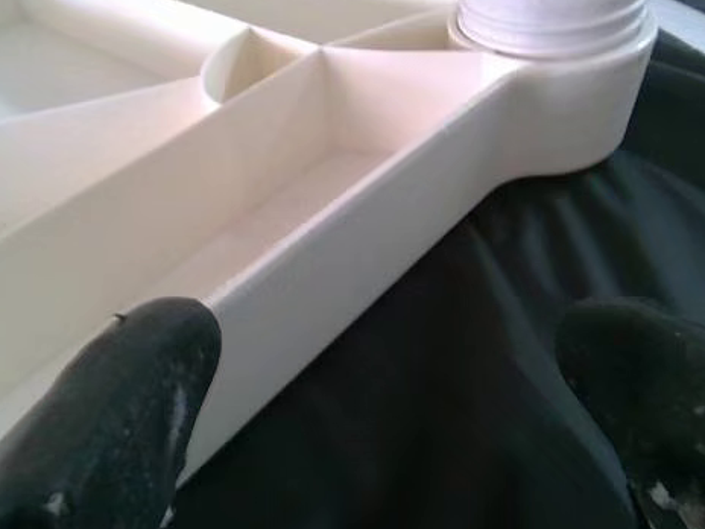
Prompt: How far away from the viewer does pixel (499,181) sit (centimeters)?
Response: 19.9 cm.

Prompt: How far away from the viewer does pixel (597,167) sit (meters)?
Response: 0.224 m.

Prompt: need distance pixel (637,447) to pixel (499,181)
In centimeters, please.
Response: 13.1 cm.

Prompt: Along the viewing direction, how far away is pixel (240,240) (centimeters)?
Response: 18.1 cm.

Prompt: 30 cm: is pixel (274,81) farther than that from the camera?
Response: Nope.

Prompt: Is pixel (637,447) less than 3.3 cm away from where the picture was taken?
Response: Nope.

